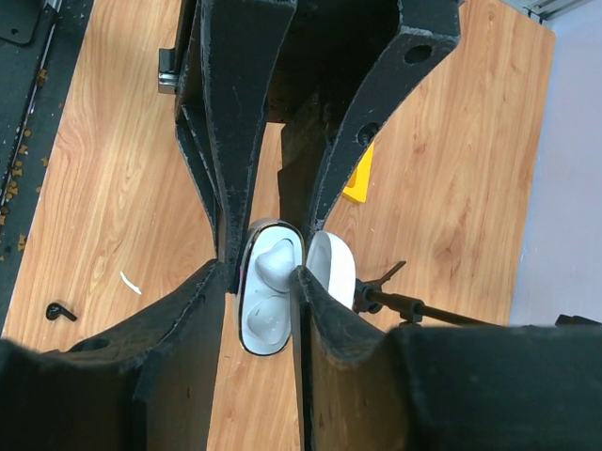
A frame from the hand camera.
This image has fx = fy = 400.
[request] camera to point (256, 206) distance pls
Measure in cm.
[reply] 50.3 cm
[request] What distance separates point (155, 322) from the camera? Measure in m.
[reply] 0.087 m
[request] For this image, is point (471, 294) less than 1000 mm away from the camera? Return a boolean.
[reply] True
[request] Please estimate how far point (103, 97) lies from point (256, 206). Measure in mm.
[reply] 213 mm
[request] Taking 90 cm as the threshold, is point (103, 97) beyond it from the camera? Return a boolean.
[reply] False
